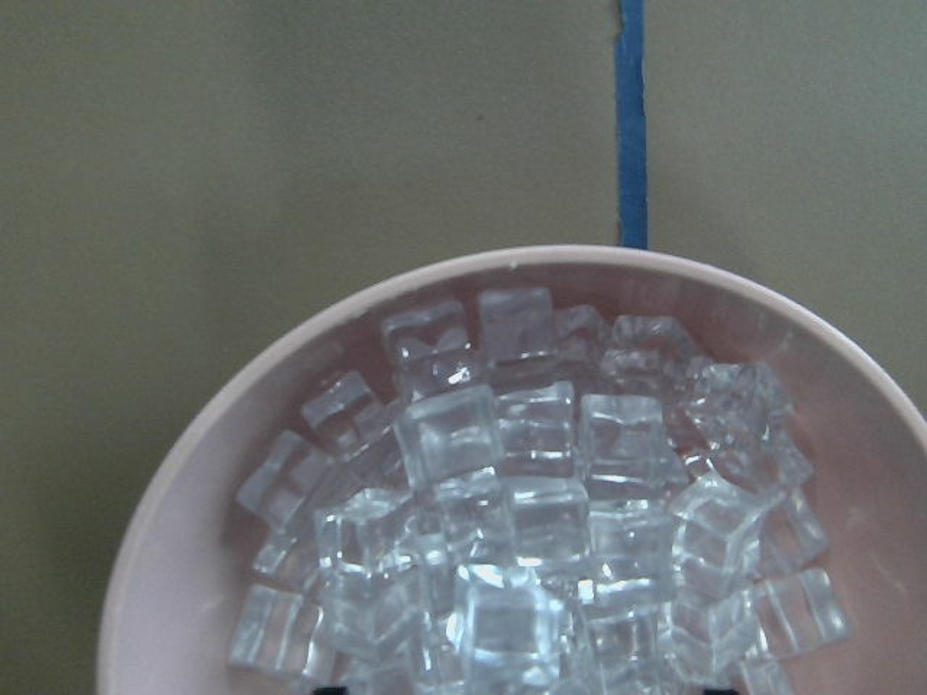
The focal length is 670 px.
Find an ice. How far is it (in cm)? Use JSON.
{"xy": [536, 416], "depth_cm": 18.4}
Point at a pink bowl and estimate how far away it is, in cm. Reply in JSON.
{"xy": [178, 582], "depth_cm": 16.6}
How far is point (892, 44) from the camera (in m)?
0.229
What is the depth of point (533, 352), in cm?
18.1
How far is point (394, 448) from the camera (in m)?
0.193
